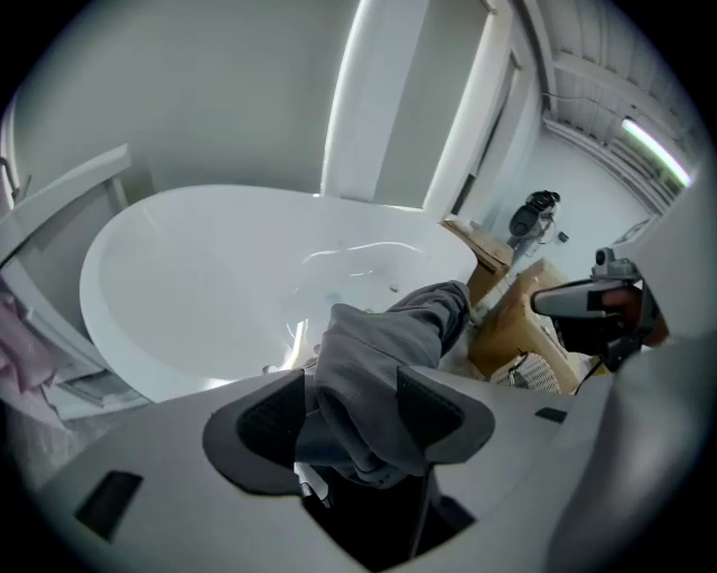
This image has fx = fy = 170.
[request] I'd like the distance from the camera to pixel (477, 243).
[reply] 84.3 cm
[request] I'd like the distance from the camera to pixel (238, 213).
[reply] 46.3 cm
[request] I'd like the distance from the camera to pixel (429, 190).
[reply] 129.3 cm
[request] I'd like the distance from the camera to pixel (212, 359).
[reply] 42.5 cm
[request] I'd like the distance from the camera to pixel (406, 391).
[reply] 7.7 cm
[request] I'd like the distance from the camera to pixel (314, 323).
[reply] 69.9 cm
